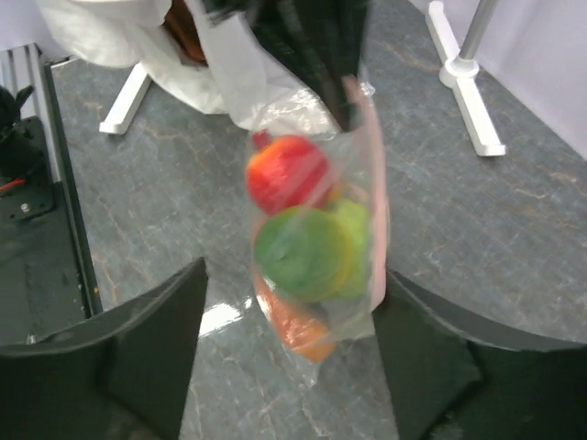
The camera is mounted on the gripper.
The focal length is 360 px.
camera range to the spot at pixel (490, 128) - 535 mm
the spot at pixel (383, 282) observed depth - 128 mm
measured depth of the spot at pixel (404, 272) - 453 mm
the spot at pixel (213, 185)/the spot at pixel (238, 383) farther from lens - The spot at pixel (213, 185)
